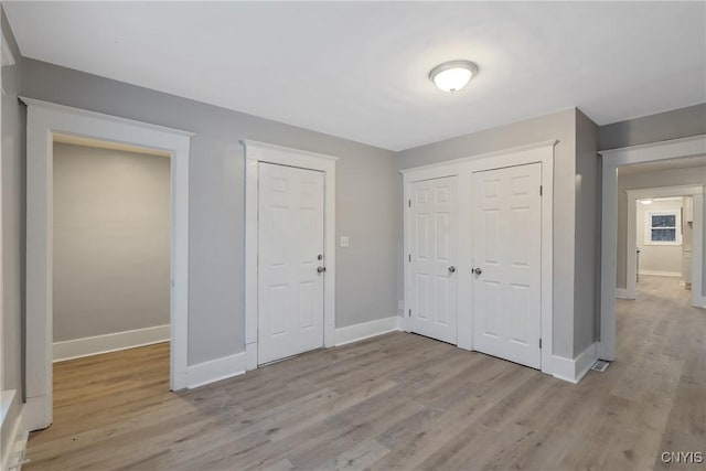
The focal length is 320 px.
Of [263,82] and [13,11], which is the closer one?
[13,11]

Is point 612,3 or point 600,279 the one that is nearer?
point 612,3

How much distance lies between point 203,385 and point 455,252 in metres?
3.03

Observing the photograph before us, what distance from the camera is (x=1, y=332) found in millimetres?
1771

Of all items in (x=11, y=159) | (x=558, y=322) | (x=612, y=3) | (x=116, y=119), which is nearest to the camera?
(x=612, y=3)

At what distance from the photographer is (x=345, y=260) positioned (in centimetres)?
411

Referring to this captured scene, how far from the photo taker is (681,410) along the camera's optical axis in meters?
2.46

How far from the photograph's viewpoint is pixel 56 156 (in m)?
3.57

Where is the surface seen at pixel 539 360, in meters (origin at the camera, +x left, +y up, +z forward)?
(-1.87, -1.25, 3.24)

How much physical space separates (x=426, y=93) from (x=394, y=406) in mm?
2584

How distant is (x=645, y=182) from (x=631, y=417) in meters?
5.96

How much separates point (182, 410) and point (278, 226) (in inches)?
71.8

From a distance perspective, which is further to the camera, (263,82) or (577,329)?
(577,329)

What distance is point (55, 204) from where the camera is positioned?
3555mm

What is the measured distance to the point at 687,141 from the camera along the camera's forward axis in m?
2.97

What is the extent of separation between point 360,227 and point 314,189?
849 millimetres

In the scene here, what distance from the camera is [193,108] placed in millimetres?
2926

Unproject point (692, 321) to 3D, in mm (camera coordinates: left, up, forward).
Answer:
(-5114, -1297, 4887)

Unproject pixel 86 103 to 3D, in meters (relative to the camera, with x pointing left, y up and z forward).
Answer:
(2.00, 0.99, 2.43)

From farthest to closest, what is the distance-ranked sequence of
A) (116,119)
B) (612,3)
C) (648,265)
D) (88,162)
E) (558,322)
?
(648,265) > (88,162) > (558,322) > (116,119) > (612,3)

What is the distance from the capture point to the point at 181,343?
283 cm

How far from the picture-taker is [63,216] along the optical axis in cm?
361

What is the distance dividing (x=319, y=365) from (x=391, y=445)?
1400 millimetres
